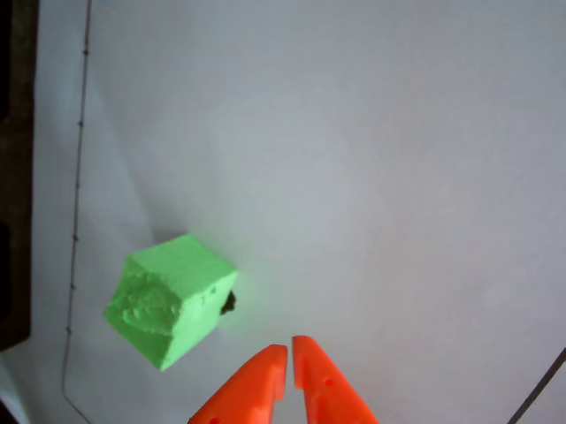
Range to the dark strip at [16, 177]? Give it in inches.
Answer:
The depth is 7.1 inches.
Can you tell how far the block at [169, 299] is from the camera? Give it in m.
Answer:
About 0.108 meters from the camera.
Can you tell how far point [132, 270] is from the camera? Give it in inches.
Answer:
4.5 inches.
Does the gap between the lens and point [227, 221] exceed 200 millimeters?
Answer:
No.
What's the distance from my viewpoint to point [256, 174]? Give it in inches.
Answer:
I'd estimate 4.8 inches.
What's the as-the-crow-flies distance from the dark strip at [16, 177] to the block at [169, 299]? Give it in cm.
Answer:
14.7 centimeters or so.
